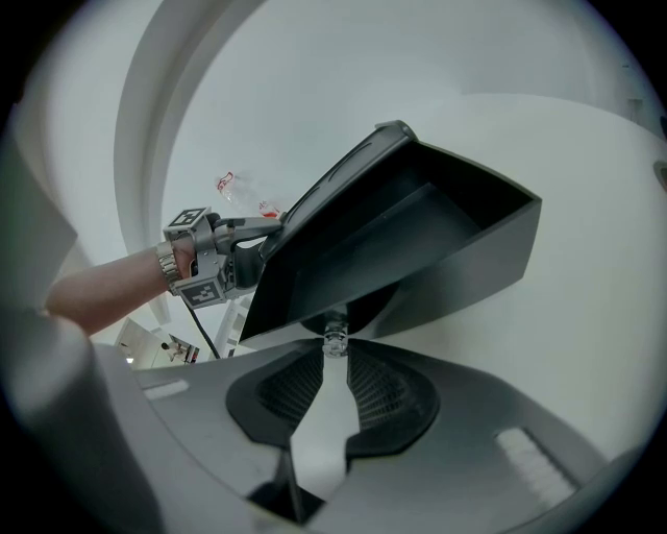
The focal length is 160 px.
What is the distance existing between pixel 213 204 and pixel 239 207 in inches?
6.96

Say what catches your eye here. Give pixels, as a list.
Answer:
- drawer (416, 240)

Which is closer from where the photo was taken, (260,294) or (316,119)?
(260,294)

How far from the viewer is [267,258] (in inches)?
8.58

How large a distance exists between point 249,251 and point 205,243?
79 millimetres

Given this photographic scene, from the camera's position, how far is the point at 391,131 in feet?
0.465

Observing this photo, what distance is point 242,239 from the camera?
223 mm

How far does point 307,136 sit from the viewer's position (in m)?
0.361

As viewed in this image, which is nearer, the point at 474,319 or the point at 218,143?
the point at 474,319

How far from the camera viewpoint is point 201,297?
0.175 metres

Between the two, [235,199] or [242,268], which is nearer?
[242,268]

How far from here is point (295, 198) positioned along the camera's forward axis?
498 millimetres

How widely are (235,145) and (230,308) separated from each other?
34.78 inches

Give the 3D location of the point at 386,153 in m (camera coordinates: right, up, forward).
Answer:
(0.049, 0.107, 0.129)

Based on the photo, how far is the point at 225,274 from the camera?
0.196m

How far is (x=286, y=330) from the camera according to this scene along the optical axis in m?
0.129

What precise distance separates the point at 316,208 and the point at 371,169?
7.0 centimetres

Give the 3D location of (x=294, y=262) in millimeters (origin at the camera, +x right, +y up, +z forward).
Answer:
(-62, 3, 234)
